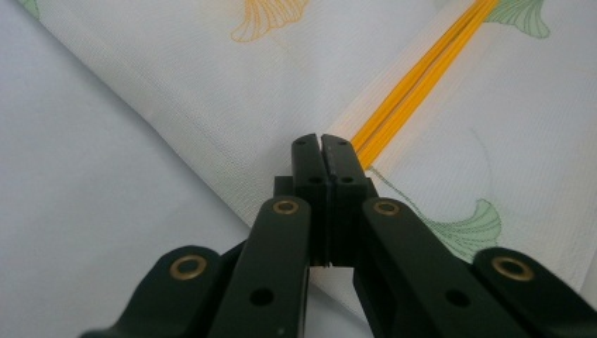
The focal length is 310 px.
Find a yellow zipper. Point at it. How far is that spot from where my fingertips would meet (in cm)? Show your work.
Where the fingertips would meet: at (312, 155), depth ≈ 10.8 cm
Yellow zipper: at (389, 119), depth ≈ 12.9 cm
Ahead = object depth - fingertip depth = 12.9 - 10.8 = 2.1 cm
Right of the fingertips ≈ 3.3 cm
Down from the fingertips ≈ -1.7 cm
Straight-line distance = √(ahead² + right² + down²) = √(2.1² + 3.3² + (-1.7)²) = 4.3 cm
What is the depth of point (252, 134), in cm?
11.6
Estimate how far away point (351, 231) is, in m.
0.081
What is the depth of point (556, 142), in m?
0.145
